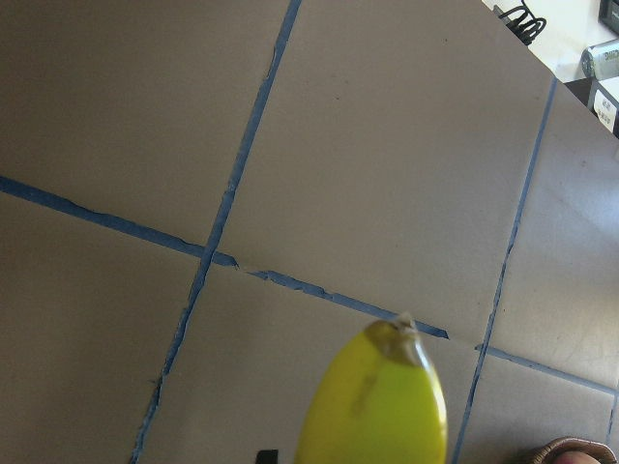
Ranking the surface at <126, 426> and the surface at <372, 437> by depth, the farther comes out as the surface at <126, 426>.
Looking at the surface at <534, 125> and the surface at <595, 362>, the one further back is the surface at <595, 362>.
The scene depth at the surface at <76, 35> is 32.2cm.
The distance separating the surface at <2, 119> and the surface at <76, 35> is roughly 8.0cm.
The surface at <213, 81> sits 37.7cm from the camera.
